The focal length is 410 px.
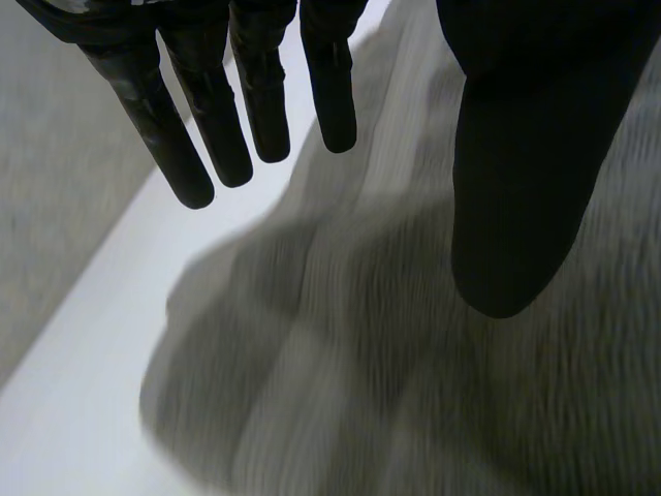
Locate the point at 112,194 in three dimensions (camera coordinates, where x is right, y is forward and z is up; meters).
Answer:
(-0.309, 0.568, 0.080)

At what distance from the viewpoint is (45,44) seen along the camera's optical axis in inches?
19.48

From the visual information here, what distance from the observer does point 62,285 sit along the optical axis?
0.544m

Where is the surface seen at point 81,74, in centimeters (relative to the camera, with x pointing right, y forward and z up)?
(-32.6, 52.3, 23.0)

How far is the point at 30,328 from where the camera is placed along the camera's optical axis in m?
0.527

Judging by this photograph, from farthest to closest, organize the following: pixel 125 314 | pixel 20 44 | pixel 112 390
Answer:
pixel 20 44, pixel 125 314, pixel 112 390

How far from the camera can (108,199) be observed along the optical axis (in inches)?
22.30

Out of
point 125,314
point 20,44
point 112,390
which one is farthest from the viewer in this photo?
point 20,44

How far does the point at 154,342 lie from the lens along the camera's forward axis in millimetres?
341

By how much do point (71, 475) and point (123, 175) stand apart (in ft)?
1.292

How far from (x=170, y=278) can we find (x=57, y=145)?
0.293 metres

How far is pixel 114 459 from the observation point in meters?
0.294

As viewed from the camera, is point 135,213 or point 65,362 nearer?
point 65,362

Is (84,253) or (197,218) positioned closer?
(197,218)

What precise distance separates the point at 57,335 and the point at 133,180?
0.231 metres

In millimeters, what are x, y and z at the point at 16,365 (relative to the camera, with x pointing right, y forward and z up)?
(-411, 524, -148)

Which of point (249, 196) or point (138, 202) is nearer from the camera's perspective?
point (249, 196)

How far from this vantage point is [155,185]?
0.573m

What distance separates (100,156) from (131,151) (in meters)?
0.041

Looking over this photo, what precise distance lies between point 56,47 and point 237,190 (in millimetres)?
341

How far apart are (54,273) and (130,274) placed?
6.47 inches

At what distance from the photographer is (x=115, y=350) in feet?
1.252

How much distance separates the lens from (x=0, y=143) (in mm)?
481
